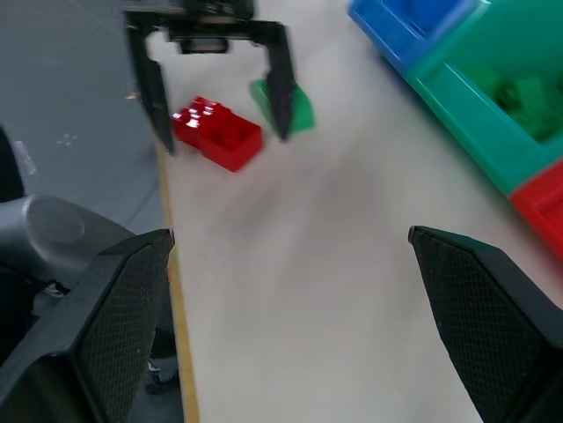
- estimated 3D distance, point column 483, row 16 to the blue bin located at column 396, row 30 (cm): 5.9
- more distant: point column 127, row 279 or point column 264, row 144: point column 264, row 144
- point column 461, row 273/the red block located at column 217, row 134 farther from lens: red block located at column 217, row 134
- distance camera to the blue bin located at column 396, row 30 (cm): 26.3
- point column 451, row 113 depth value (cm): 22.5
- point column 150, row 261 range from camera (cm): 8.5
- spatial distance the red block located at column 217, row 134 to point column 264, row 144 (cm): 3.4
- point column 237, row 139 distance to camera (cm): 22.7
